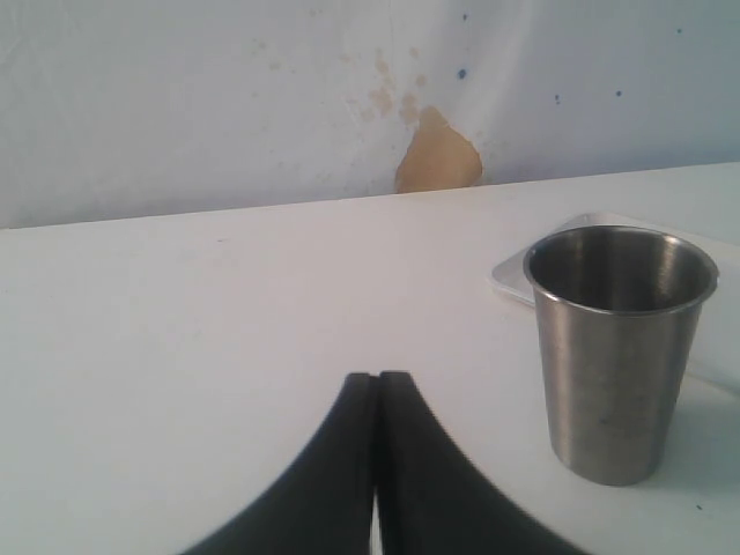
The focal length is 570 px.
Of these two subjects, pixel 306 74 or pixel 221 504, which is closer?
pixel 221 504

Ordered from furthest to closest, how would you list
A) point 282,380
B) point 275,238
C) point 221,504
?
point 275,238, point 282,380, point 221,504

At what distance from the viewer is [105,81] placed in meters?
0.741

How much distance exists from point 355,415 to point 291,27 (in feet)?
2.217

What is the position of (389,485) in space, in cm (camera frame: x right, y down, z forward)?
(0.3, 3.7, 9.2)

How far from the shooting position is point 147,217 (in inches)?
30.89

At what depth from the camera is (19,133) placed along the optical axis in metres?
0.784

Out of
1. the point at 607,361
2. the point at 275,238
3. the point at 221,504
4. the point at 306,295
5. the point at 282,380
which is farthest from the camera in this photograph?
the point at 275,238

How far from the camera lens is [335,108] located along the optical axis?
2.425 feet

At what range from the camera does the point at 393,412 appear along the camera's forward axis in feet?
0.316

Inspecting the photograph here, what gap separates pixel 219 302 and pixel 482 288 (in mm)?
253

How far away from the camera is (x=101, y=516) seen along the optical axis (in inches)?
13.59

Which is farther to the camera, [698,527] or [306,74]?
[306,74]

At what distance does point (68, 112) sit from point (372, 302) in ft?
1.724

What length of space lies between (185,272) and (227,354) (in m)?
0.178

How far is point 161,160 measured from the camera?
79.1cm

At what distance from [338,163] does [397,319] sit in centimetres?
34.5

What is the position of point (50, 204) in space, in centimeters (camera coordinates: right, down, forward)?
(-46.2, -7.0, 83.6)

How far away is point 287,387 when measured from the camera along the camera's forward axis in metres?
0.429

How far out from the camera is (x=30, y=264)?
27.40 inches

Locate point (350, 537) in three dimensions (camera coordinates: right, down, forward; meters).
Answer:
(-0.002, 0.031, 0.063)

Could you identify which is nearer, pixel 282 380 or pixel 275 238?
pixel 282 380

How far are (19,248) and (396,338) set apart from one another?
55.7 centimetres
